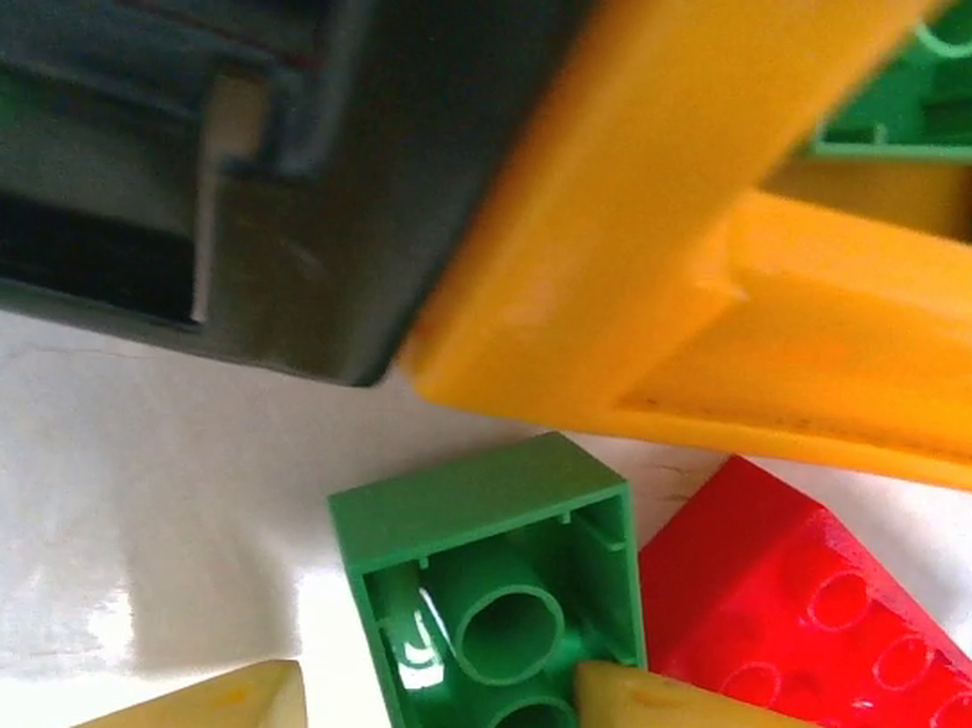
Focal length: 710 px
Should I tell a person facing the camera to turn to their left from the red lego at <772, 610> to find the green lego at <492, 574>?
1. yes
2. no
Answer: 2
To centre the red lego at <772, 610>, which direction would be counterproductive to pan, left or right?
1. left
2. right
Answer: 1
